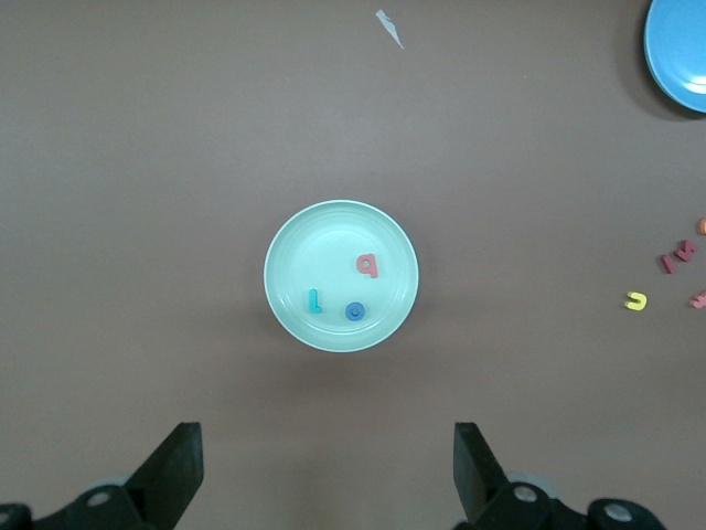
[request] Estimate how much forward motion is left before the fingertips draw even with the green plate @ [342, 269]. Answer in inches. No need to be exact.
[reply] Around 16 in to go.
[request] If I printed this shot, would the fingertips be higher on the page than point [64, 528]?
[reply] Yes.
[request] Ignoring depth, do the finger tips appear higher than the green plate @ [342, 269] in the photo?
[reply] No.
